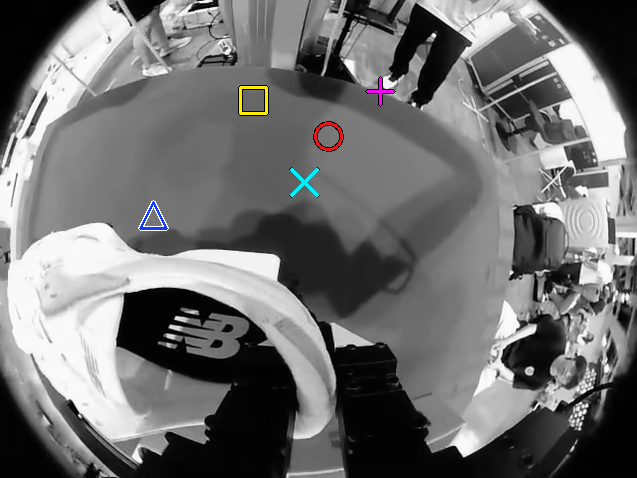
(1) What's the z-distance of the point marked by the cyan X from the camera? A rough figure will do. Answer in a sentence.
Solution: That's 30 cm.
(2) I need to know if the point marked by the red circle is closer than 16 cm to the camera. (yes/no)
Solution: no
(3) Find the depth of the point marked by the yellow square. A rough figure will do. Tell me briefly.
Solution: 28 cm, roughly.
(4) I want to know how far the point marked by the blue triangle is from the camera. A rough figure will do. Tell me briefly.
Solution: 26 cm, roughly.
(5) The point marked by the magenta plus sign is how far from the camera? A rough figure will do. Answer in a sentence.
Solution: It's roughly 114 cm from the lens.
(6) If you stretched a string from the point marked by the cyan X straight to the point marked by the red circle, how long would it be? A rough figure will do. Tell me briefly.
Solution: Approximately 9 cm.
